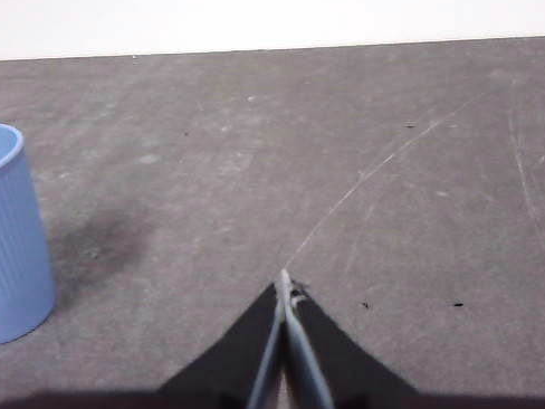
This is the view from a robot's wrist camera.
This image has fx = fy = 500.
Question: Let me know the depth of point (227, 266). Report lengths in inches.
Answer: The camera is 13.2 in from point (227, 266).

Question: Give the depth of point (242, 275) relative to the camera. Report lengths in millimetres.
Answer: Roughly 325 mm from the viewpoint.

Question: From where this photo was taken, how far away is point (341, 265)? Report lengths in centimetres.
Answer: That's 32.5 cm.

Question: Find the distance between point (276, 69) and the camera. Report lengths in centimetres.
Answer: The camera is 65.4 cm from point (276, 69).

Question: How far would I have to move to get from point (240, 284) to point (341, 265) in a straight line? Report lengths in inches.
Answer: Just about 2.6 in.

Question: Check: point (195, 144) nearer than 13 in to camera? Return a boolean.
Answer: false

